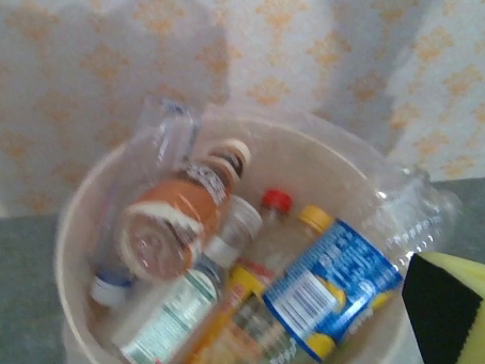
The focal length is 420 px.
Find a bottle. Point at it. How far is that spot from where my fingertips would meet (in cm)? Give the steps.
Where the fingertips would meet: pixel (195, 275), depth ≈ 9.4 cm
Bottle: pixel (166, 228), depth ≈ 26.5 cm
Ahead = object depth − fingertip depth = 26.5 − 9.4 = 17.1 cm
Right of the fingertips ≈ -1.6 cm
Down from the fingertips ≈ 3.4 cm
Straight-line distance = √(ahead² + right² + down²) = √(17.1² + (-1.6)² + 3.4²) = 17.5 cm
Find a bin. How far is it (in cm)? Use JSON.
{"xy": [325, 167], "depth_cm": 38.7}
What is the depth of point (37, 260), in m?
0.625
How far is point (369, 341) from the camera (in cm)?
26.0
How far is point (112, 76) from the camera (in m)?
0.529
